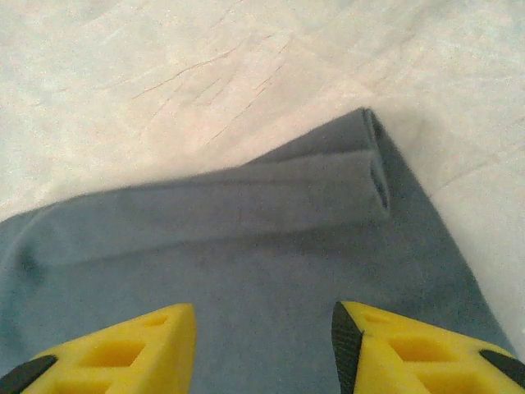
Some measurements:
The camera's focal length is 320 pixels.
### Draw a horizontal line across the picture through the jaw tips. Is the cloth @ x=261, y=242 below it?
No.

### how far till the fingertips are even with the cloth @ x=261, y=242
Approx. 5.5 cm.

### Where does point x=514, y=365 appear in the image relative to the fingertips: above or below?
Below.

